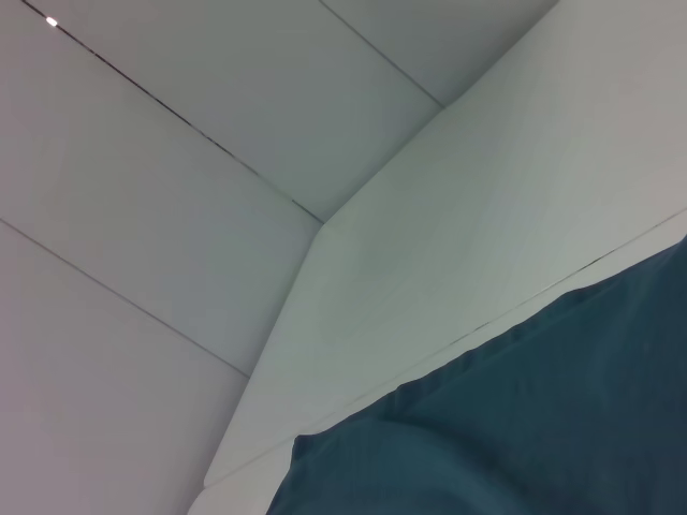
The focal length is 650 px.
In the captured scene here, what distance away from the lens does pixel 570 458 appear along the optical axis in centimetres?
36.4

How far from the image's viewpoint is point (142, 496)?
942 mm

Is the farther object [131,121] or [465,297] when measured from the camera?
[131,121]

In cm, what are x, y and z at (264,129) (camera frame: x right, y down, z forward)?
(-15.9, -24.6, 121.7)

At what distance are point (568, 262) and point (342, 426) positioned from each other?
11.14 inches

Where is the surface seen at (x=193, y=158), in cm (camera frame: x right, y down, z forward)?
(-29.7, -19.5, 124.2)

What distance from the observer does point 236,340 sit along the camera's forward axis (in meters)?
1.144

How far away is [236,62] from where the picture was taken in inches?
44.38

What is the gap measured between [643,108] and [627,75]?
78 mm

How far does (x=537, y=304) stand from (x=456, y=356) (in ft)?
0.291

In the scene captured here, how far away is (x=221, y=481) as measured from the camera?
88.7 centimetres

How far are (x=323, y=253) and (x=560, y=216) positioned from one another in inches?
28.07

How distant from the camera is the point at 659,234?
1.384ft

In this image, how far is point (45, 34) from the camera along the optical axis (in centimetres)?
114.0

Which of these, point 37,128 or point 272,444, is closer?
point 272,444

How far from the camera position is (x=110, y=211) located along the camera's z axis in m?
1.110

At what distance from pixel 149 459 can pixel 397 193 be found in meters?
0.550

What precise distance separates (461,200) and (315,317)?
0.337 m

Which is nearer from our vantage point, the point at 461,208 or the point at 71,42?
the point at 461,208

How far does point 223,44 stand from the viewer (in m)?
1.108

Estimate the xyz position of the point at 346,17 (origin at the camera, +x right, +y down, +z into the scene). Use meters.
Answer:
(-0.006, -0.381, 1.025)

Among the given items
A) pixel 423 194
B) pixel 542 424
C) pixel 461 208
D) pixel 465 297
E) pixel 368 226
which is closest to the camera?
pixel 542 424

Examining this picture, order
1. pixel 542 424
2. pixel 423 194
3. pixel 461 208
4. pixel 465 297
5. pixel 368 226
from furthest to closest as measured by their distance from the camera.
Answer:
1. pixel 368 226
2. pixel 423 194
3. pixel 461 208
4. pixel 465 297
5. pixel 542 424
